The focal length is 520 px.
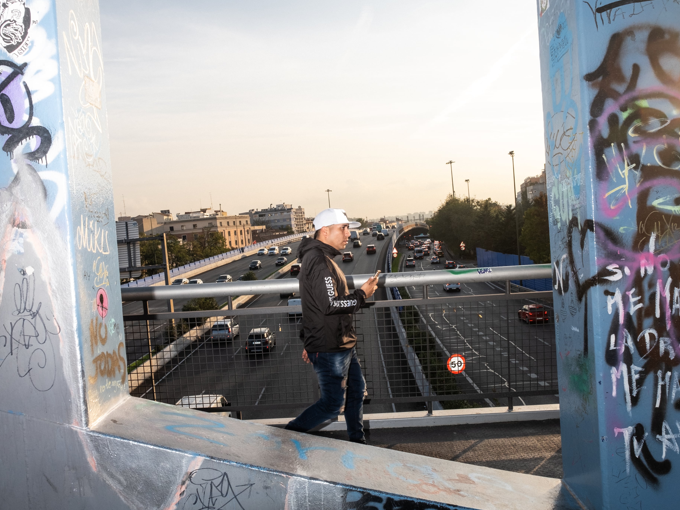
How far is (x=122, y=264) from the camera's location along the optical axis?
40.3 feet

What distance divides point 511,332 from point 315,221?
6.99 feet

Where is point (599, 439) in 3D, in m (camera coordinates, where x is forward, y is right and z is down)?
(2.44, 1.20, 0.85)

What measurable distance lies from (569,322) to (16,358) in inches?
108

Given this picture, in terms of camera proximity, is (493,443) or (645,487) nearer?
(645,487)

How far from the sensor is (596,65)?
7.84 ft

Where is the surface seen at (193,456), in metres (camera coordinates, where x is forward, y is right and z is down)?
(2.37, -0.67, 0.92)

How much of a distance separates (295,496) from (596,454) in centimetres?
141

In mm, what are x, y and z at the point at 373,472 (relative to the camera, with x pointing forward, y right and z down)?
(2565, 159, 1064)

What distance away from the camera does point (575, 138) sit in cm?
248

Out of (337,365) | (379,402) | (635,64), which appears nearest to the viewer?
(635,64)

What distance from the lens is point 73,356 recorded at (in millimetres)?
2445

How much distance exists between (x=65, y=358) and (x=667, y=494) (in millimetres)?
2868

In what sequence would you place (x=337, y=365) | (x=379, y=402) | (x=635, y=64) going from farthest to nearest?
(x=379, y=402) → (x=337, y=365) → (x=635, y=64)

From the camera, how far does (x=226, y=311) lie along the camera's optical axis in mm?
4467

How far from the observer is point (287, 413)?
5131 mm

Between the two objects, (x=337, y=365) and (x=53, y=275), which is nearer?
(x=53, y=275)

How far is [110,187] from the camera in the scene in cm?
291

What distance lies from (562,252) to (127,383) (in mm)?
2454

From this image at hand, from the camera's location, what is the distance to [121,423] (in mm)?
2551

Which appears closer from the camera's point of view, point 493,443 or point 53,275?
point 53,275

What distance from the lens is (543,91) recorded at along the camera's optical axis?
2.83 m

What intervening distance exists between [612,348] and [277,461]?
1644mm
